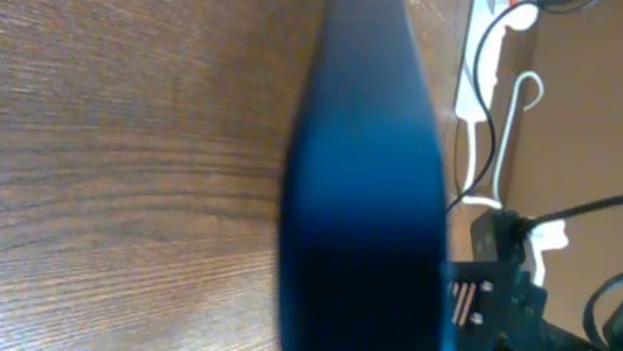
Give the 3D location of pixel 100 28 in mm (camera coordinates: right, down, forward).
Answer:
(-67, -47, 180)

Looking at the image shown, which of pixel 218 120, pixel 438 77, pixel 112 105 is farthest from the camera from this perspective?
pixel 438 77

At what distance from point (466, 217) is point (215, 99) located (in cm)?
51.1

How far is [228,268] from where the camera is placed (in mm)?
259

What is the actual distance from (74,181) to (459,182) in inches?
19.55

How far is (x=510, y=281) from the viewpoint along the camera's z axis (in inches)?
12.47

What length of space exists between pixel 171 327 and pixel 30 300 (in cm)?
6.9

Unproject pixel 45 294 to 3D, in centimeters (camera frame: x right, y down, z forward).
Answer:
(-8.4, 3.8, 17.8)

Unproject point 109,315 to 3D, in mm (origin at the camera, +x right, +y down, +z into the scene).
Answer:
(-73, 51, 202)

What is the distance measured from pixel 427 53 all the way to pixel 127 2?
31.1 cm

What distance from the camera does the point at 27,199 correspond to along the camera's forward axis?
0.17 metres

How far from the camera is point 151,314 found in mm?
220

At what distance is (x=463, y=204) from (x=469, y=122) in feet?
0.40

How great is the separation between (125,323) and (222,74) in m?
0.11

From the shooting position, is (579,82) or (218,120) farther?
(579,82)

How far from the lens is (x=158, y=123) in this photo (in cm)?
20.7

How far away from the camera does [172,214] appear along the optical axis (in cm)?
22.2

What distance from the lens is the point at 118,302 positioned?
20.5 centimetres

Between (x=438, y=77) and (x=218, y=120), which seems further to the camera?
(x=438, y=77)

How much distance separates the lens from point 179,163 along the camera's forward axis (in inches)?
8.64

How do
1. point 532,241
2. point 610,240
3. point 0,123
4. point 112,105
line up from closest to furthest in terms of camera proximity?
point 0,123
point 112,105
point 532,241
point 610,240

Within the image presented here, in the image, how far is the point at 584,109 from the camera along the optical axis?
898 millimetres
